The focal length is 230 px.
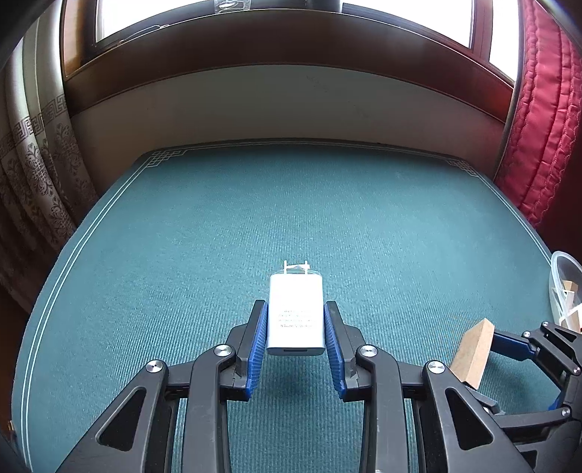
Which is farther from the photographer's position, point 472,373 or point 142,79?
point 142,79

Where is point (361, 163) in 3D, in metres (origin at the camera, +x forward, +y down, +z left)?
(0.350, -0.121, -0.114)

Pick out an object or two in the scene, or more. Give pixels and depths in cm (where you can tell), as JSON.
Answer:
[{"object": "patterned curtain", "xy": [28, 169]}, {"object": "white plug-in charger", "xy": [295, 315], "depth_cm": 11.0}, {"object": "container", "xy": [565, 286]}, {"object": "block", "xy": [474, 352], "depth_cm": 9.8}, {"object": "red quilted cushion", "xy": [543, 125]}, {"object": "green table mat", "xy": [255, 218], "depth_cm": 24.0}]

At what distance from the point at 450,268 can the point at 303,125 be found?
35.5 centimetres

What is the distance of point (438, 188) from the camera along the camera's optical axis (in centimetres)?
30.9

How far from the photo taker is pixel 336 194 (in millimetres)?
276

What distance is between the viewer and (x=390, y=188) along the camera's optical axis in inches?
11.58

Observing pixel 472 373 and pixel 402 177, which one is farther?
pixel 402 177

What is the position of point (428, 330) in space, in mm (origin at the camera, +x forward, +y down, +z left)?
(145, 72, -108)

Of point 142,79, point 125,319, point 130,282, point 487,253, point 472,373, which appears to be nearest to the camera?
point 472,373

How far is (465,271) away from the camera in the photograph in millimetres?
186

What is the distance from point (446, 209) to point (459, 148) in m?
0.30

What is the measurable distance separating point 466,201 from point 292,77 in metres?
0.36

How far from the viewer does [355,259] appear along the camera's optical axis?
199 mm

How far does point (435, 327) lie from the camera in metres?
0.15

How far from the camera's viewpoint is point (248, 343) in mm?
82

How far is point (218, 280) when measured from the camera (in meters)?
0.18

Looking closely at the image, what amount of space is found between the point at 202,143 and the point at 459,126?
56.9cm
